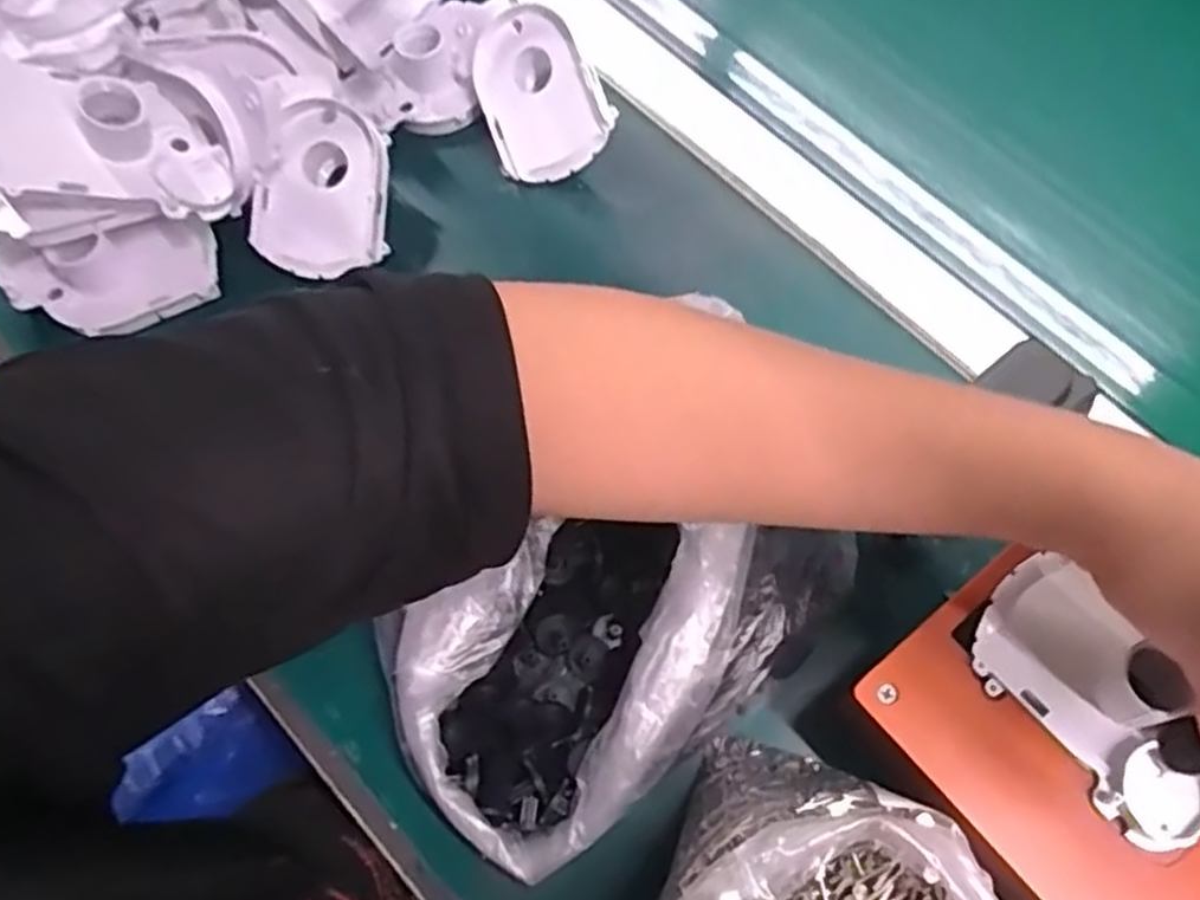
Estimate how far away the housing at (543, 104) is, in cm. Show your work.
Edges: (496, 14), (579, 172)
Physical size: about 9.7 cm
Apparent size = sqrt((579 - 496)^2 + (172 - 14)^2) = 178 px
Focal length: about 840 px
Distance = focal length * physical size / apparent size = 840 * 9.7 / 178 = 45.8 cm
